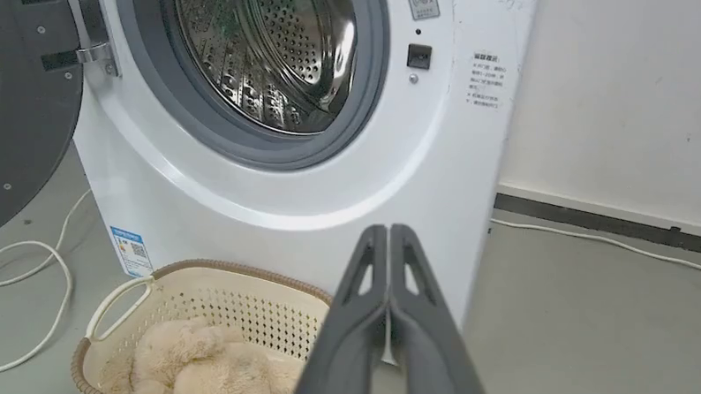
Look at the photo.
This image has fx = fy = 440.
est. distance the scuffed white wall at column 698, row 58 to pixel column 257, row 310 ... 87 centimetres
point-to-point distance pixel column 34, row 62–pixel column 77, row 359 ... 35 centimetres
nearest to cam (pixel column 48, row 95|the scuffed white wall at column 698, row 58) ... pixel column 48, row 95
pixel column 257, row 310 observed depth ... 66 centimetres
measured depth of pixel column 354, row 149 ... 50 centimetres
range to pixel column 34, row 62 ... 51 centimetres
